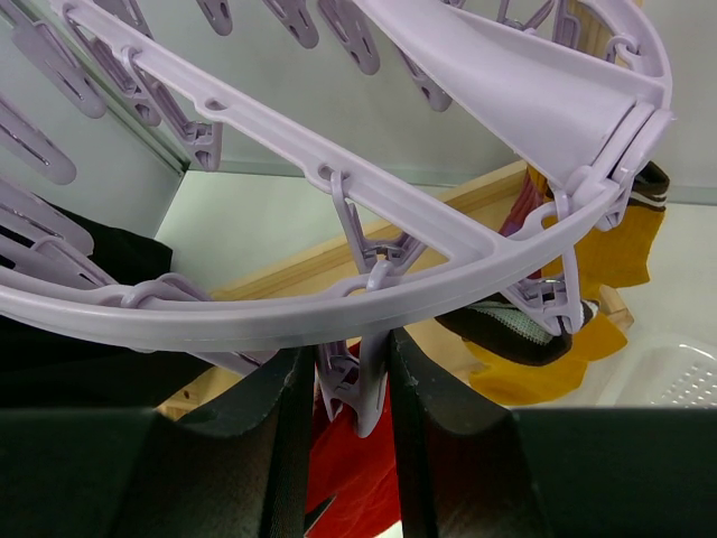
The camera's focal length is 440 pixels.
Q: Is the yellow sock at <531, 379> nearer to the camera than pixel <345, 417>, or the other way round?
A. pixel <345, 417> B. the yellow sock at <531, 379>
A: A
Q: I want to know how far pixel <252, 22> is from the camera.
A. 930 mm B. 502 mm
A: B
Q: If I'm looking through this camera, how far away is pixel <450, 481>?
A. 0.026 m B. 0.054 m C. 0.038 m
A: B
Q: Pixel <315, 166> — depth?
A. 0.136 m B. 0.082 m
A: A
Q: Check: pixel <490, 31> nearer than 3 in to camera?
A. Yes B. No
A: B
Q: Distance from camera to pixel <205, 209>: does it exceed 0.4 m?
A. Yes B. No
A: A
